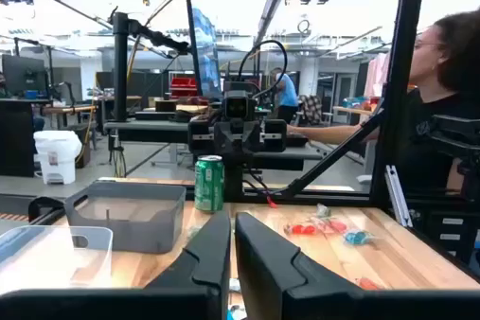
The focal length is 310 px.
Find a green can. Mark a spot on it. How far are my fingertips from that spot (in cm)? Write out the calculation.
Where the fingertips would meet: at (233, 225), depth ≈ 11.0 cm
Green can: at (209, 165), depth ≈ 65.9 cm
Ahead = object depth - fingertip depth = 65.9 - 11.0 = 54.9 cm
Right of the fingertips ≈ -0.1 cm
Down from the fingertips ≈ -3.2 cm
Distance = √(ahead² + right² + down²) = √(54.9² + (-0.1)² + (-3.2)²) = 55.0 cm
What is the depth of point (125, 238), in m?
0.51
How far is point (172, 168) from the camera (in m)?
4.12
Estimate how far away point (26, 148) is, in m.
3.87
